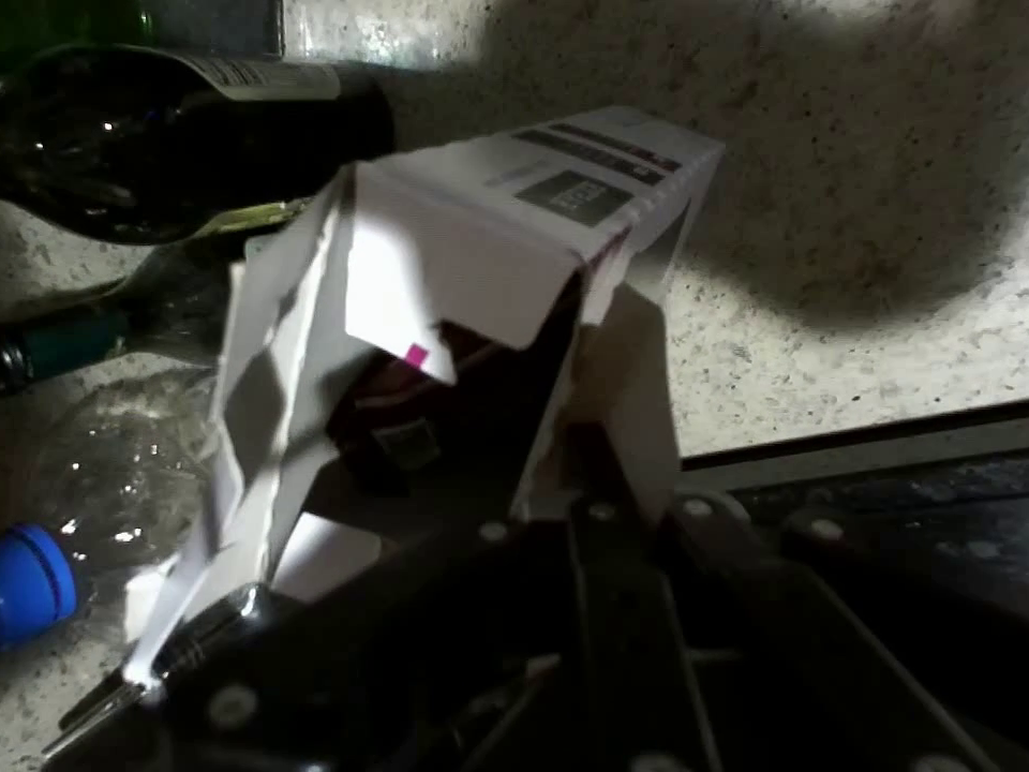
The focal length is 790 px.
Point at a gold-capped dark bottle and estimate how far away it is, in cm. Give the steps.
Position in the image: (140, 138)
Endpoints: (124, 245), (143, 48)
Size in the image = sqrt((143 - 124)**2 + (245 - 48)**2) = 198 px
True size ~ 8.2 cm
Distance = focal length * true size / size in the image = 790 * 8.2 / 198 = 32.7 cm
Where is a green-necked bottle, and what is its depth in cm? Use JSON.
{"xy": [80, 338], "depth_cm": 33.8}
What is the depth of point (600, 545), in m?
0.115
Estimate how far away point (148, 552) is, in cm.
37.2
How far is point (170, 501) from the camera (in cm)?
39.3
